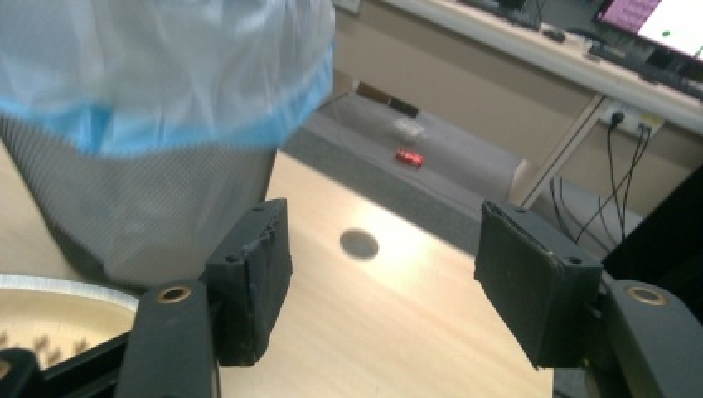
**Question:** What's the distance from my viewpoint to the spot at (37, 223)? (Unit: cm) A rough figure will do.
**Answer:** 37 cm.

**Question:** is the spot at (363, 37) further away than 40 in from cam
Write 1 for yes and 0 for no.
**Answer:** 1

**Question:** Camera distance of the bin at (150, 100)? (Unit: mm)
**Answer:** 182 mm.

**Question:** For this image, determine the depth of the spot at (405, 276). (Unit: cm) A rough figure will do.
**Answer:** 44 cm.

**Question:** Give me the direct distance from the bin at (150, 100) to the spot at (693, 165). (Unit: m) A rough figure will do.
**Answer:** 1.65 m.

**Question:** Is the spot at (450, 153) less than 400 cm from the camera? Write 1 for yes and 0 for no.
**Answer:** 1

